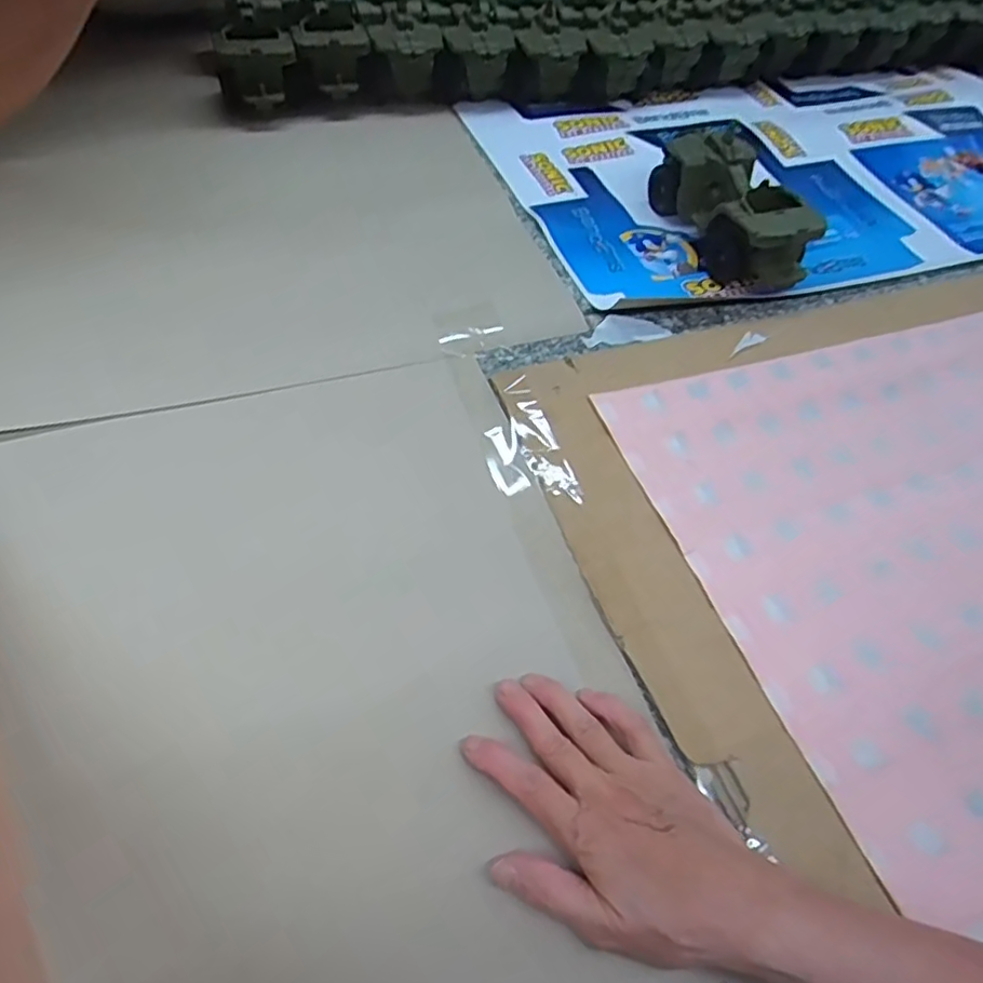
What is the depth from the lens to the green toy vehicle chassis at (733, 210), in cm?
62.5
